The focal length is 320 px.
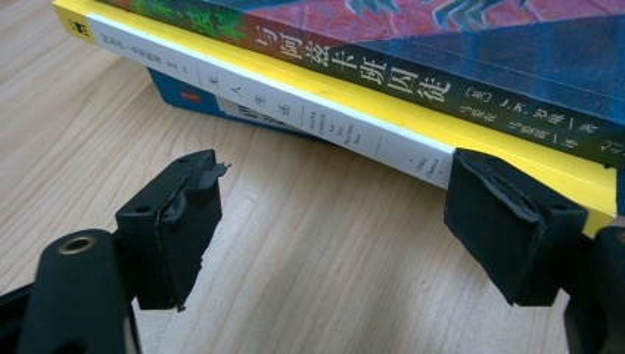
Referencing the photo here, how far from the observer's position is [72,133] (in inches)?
6.60

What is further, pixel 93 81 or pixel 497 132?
pixel 93 81

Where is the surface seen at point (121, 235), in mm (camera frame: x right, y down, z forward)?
(-42, 13, 70)

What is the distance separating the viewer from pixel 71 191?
15.0 cm

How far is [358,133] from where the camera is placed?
10.6 centimetres

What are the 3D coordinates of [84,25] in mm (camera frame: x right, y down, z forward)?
(-99, -66, 138)

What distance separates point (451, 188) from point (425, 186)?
0.06 metres

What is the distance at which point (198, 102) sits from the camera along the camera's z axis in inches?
6.35

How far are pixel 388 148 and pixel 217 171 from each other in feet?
0.18

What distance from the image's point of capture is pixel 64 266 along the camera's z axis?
6.2 cm

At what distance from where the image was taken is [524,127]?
0.316 ft

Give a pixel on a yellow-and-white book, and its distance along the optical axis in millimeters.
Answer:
(295,103), 111 millimeters

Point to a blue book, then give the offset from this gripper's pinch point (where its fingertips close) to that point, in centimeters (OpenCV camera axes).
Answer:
(187,101), offset (-7.3, -4.1, 5.1)

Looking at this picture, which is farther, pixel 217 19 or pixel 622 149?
pixel 217 19

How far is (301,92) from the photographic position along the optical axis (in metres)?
0.11

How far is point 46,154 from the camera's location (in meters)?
0.16

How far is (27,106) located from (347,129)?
188mm

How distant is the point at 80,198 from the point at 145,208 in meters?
0.10

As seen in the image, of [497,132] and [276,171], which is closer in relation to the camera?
[497,132]
